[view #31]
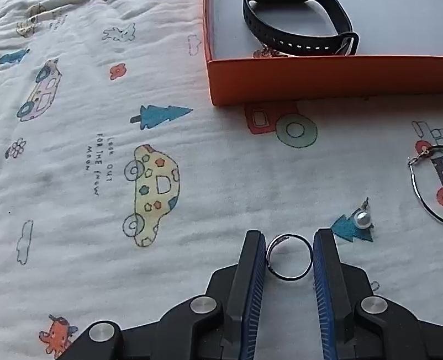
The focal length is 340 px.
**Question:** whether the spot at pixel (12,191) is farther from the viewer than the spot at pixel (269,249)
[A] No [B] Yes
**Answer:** [B]

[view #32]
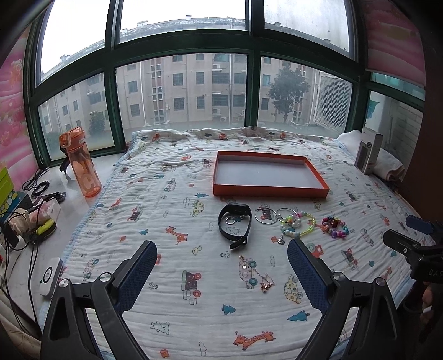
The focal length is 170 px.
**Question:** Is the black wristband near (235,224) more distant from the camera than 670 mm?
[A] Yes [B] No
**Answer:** [B]

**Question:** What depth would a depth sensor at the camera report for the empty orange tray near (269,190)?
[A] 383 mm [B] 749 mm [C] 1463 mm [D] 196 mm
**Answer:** [A]

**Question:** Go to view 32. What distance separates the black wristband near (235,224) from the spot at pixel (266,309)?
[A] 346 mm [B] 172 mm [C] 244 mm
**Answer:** [B]

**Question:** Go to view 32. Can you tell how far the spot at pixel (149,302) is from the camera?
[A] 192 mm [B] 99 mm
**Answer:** [A]

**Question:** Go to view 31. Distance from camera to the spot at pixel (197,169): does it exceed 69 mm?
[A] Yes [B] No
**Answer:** [A]

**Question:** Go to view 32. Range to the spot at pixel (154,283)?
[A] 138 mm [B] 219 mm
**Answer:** [B]

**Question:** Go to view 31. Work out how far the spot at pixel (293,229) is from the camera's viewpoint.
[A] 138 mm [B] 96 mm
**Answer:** [A]

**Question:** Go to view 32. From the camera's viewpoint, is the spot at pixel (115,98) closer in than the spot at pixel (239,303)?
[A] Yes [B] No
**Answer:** [B]

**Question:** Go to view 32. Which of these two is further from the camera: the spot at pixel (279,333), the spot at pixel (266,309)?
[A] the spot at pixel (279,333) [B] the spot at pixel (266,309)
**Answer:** [B]

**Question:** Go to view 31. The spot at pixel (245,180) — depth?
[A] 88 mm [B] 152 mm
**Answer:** [B]

